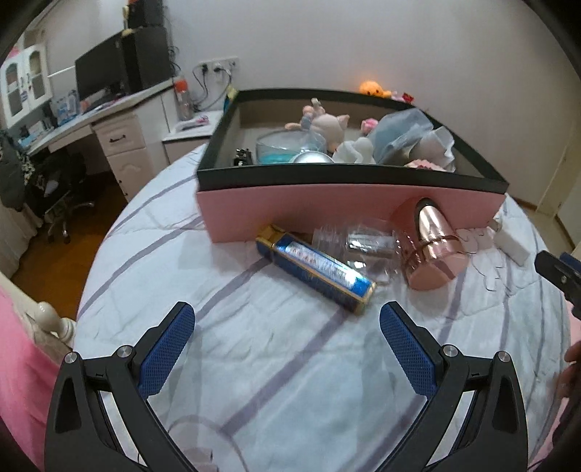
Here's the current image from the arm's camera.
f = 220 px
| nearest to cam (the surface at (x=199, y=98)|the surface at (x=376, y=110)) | The surface at (x=376, y=110). |
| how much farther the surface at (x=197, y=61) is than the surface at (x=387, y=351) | 84.2cm. |
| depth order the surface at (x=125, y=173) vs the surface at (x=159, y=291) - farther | The surface at (x=125, y=173). |
